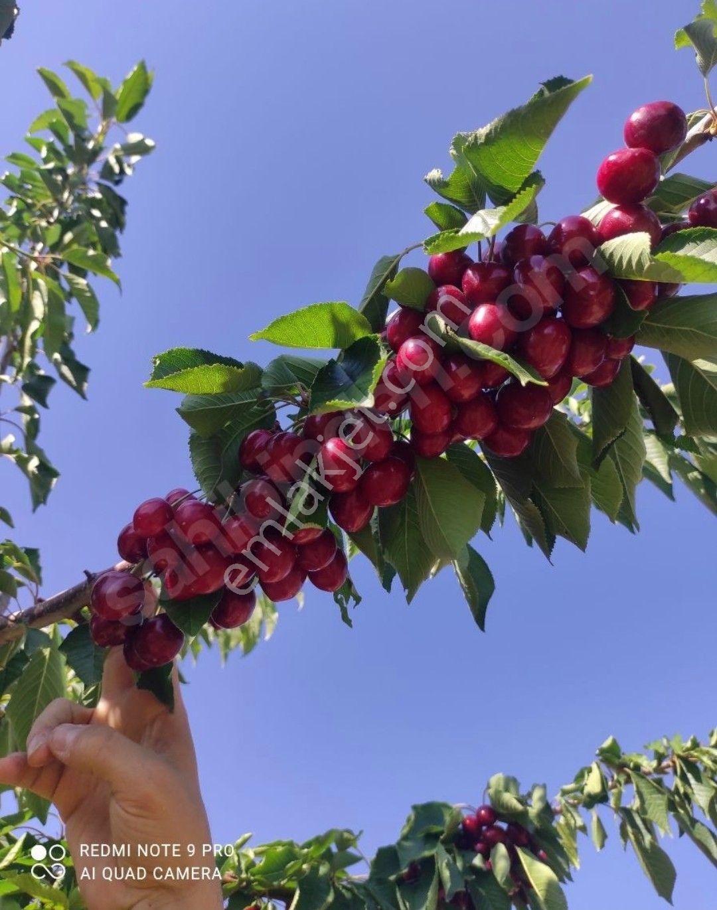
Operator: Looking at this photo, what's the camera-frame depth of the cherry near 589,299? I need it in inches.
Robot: 15.5
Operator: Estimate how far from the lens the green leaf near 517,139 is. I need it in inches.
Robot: 15.6
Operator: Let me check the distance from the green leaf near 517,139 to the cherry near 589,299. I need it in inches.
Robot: 2.8
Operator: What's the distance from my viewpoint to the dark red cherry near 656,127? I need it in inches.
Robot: 16.5
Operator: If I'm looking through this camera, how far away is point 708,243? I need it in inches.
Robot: 14.9
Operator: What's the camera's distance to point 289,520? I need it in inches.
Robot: 16.0
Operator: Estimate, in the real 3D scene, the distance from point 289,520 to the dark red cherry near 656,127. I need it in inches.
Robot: 9.0
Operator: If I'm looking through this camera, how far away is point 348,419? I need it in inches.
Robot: 16.0
